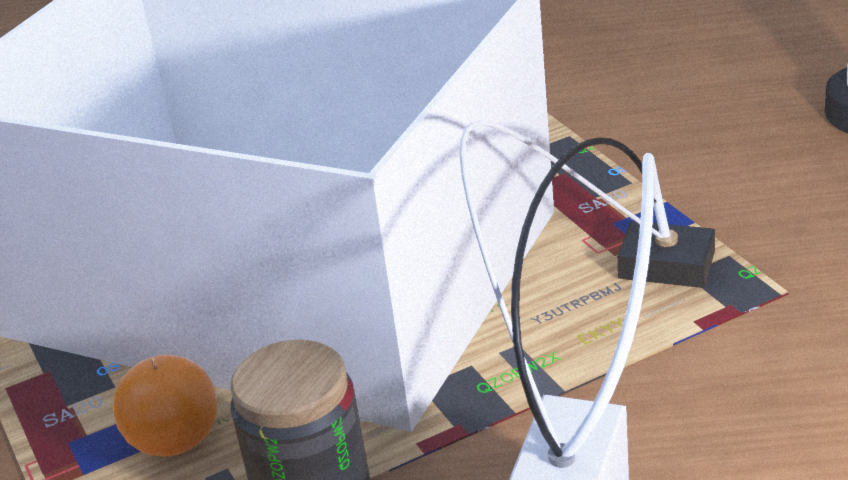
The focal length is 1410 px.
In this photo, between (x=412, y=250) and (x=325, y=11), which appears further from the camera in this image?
(x=325, y=11)

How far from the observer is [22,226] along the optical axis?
1.09m

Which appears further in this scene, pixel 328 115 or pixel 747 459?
pixel 328 115

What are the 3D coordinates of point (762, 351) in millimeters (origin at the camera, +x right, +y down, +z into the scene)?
(257, 85, 1072)

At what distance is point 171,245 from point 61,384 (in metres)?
0.18

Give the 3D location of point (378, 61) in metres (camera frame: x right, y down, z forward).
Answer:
(-0.040, -0.156, 1.236)

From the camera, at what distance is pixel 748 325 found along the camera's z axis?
1.10 m

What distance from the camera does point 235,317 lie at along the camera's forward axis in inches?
41.30

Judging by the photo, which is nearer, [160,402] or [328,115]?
[160,402]

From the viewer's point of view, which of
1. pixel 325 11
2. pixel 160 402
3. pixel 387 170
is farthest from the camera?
pixel 325 11

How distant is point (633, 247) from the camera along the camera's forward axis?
1.15 meters

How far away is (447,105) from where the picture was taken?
3.295 feet

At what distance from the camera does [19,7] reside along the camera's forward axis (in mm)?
1765

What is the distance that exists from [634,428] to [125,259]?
39.8cm

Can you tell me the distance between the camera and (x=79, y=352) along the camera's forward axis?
45.54 inches

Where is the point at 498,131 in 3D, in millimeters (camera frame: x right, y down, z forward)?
(58, -85, 1102)

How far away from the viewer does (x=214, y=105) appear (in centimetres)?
134.9

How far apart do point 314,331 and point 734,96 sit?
57.3cm

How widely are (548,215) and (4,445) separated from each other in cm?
49.3

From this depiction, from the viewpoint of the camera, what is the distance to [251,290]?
1024 mm

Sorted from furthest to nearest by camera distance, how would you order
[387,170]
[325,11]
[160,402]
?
[325,11] > [160,402] > [387,170]

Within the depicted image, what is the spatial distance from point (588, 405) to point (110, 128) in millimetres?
594

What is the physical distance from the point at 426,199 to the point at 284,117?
359mm
